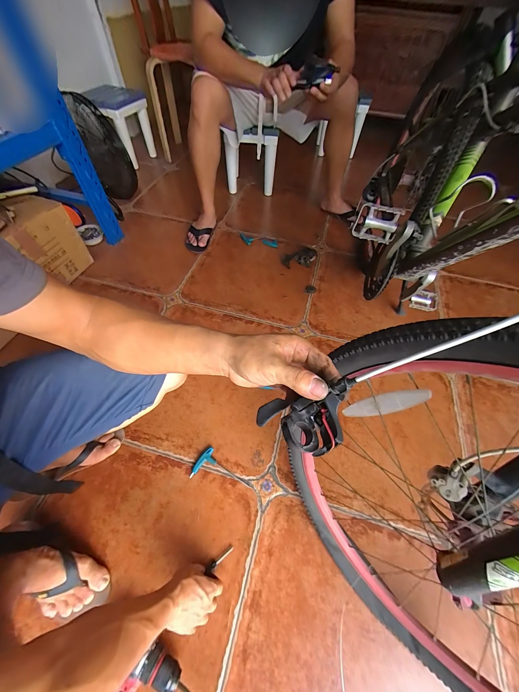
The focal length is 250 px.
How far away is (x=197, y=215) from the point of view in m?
1.276

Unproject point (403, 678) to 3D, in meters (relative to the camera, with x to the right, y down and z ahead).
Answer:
(0.261, 0.602, 0.455)

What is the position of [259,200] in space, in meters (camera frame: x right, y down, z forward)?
(-0.002, -0.737, 1.270)

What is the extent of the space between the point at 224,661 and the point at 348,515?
35.0 centimetres

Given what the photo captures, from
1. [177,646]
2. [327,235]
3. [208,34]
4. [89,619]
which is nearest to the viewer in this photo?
[89,619]

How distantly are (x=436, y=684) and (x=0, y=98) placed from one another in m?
1.543

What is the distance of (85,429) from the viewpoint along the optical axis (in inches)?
16.07

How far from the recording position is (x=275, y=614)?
1.610 ft

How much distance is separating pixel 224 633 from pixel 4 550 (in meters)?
0.405

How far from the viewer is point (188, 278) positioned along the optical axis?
97.5 centimetres

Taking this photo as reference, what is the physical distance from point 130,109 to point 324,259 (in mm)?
1230

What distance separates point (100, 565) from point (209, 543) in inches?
8.55

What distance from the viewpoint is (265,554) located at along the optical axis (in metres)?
0.542

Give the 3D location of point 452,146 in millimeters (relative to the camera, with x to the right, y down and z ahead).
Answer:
(444, -459, 576)

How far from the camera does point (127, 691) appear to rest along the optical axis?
0.403m

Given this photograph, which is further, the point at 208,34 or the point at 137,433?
the point at 208,34

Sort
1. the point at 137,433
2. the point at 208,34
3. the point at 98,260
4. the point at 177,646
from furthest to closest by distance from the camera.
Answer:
the point at 98,260
the point at 208,34
the point at 137,433
the point at 177,646

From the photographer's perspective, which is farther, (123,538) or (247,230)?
(247,230)

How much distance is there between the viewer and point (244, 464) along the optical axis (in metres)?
0.635

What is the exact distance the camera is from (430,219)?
59.1cm

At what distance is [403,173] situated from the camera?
2.759ft

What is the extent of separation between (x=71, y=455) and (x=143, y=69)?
5.561 feet

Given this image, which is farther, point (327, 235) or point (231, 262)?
point (327, 235)
